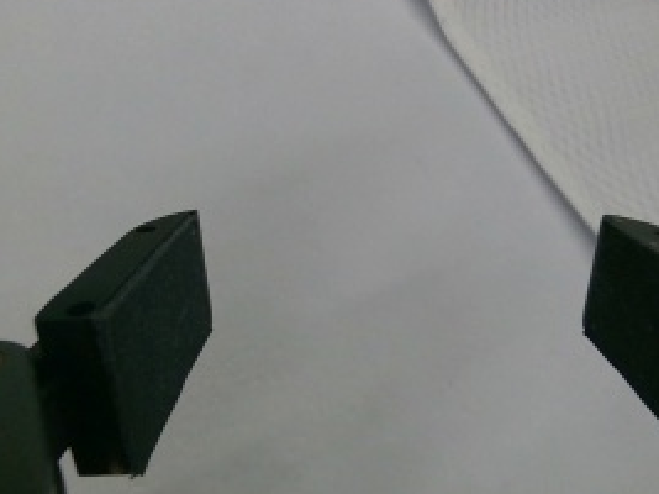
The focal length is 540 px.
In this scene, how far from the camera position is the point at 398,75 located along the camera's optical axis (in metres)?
0.24

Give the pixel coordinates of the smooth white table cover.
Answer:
(211, 112)

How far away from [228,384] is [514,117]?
16.4cm

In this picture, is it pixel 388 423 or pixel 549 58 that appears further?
pixel 549 58

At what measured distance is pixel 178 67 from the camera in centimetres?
23.1

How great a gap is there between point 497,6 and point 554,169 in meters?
0.11

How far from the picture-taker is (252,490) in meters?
0.15

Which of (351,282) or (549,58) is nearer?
(351,282)

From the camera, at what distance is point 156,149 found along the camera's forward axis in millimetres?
208

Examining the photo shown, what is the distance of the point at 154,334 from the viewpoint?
0.281 ft

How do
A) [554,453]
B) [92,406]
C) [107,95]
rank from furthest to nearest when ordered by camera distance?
[107,95], [554,453], [92,406]

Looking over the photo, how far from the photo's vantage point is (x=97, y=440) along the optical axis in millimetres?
77

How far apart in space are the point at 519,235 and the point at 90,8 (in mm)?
211

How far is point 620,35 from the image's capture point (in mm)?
274

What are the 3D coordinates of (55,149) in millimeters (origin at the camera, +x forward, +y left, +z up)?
(205, 102, 36)

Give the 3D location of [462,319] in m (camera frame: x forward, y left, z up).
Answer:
(0.180, -0.046, -0.025)

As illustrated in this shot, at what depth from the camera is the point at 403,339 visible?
17.5 centimetres

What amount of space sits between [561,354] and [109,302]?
0.15 meters
